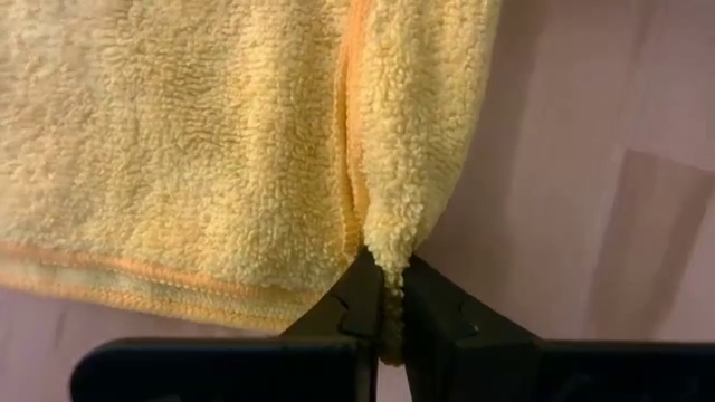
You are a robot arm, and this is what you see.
Align with the cloth at (235,133): left or right?
Answer:
Left.
What's the z-distance of the cloth at (235,133) from the camera (m)?
Answer:
0.098 m.
Using the camera on the wrist, should the hand be nudged up or down to point right at the cloth at (235,133)?
Answer:
Up in the wrist-cam view.
